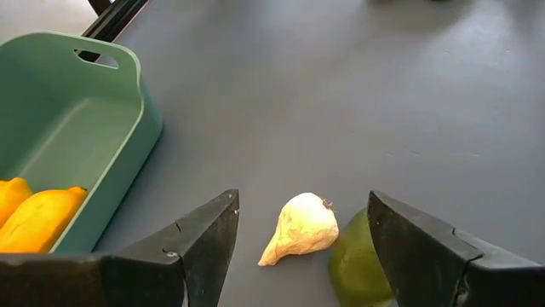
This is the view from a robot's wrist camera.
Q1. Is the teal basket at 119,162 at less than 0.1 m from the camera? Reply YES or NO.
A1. NO

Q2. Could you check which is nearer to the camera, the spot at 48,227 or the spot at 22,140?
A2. the spot at 48,227

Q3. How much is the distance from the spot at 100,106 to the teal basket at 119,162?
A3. 0.112 m

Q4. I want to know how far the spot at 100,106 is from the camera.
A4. 0.292 m

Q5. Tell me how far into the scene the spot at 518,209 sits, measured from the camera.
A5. 0.221 m

